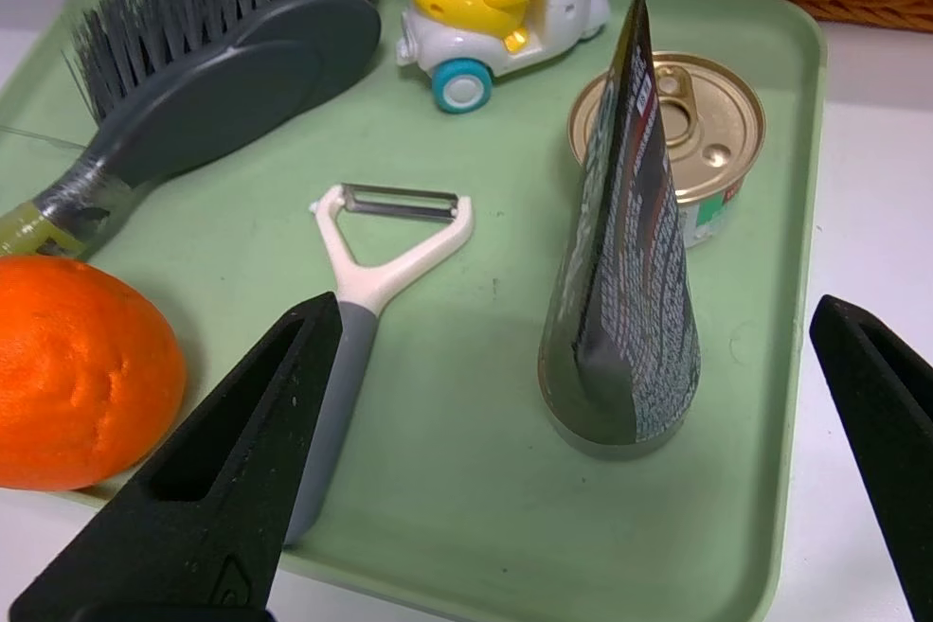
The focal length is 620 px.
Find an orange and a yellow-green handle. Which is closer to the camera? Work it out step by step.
Orange: at (45, 356), depth ≈ 17.2 cm
Yellow-green handle: at (20, 233), depth ≈ 23.9 cm
Compare the depths: 17.2 < 23.9
Closer to the camera: orange
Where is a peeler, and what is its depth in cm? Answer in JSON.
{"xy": [369, 285], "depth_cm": 23.5}
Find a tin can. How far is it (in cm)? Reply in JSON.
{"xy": [710, 105], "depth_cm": 21.3}
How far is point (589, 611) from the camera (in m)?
0.19
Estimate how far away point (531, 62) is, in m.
0.26
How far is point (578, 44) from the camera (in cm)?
28.2
